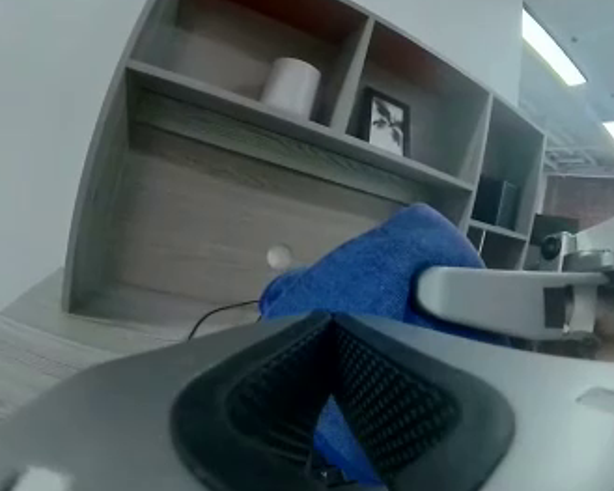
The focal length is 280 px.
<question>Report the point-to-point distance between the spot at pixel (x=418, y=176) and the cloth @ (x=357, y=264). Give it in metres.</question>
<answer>0.431 m</answer>
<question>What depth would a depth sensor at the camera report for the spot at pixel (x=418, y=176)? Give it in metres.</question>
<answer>0.503 m</answer>
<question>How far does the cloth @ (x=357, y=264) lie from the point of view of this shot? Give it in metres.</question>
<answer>0.142 m</answer>
